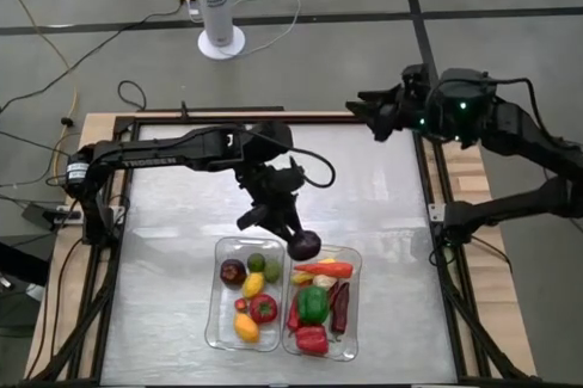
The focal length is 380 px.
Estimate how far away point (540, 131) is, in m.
0.609
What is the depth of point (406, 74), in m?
0.611
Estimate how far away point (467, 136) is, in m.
0.607
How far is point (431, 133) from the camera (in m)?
0.633
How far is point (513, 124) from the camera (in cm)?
57.7
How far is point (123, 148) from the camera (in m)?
0.657
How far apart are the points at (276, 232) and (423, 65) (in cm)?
38.5
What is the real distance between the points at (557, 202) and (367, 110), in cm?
40.9
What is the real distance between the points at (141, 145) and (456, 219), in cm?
71.7
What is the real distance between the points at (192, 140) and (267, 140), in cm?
13.1
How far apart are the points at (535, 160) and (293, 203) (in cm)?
41.9
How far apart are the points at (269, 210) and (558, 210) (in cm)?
54.6
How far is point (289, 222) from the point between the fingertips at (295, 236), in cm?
3.2
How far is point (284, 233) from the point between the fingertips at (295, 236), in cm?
3.3
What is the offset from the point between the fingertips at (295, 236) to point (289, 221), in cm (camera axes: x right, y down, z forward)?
-1.1, -2.8, 1.5
